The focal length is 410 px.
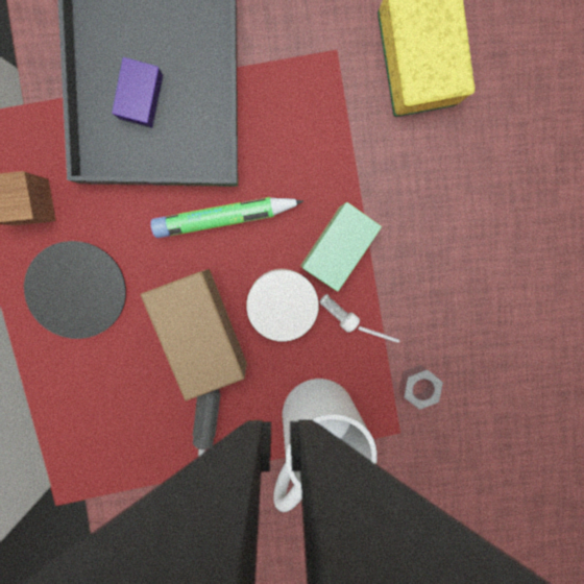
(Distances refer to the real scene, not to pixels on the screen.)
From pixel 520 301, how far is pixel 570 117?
16.9 centimetres

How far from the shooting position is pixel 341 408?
1.037 feet

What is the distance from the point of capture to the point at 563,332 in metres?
0.389

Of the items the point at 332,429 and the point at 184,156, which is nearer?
the point at 184,156

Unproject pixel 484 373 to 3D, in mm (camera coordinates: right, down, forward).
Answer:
(182, 77, 389)

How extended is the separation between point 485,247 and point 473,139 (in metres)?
0.097

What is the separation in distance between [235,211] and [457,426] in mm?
288

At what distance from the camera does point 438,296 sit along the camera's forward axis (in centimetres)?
37.8

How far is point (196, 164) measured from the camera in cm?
35.0

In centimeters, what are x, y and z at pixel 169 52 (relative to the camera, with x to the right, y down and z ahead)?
(-10.1, -19.7, 33.9)

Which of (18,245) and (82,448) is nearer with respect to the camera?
(18,245)

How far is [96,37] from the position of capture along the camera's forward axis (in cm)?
33.5

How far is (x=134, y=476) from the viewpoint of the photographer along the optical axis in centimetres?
38.1

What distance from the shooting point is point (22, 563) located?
1.100 m

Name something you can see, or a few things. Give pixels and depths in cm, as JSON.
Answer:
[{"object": "block", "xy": [196, 334], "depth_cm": 32.2}, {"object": "marker", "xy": [220, 216], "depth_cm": 34.3}, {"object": "screwdriver", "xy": [205, 420], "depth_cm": 35.9}, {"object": "cylinder", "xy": [282, 305], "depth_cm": 34.4}, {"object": "mug", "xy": [320, 407], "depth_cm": 31.6}, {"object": "bolt", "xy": [340, 313], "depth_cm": 36.2}]

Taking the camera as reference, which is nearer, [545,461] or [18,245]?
[18,245]

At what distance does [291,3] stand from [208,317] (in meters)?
0.269

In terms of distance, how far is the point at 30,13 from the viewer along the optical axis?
333 mm
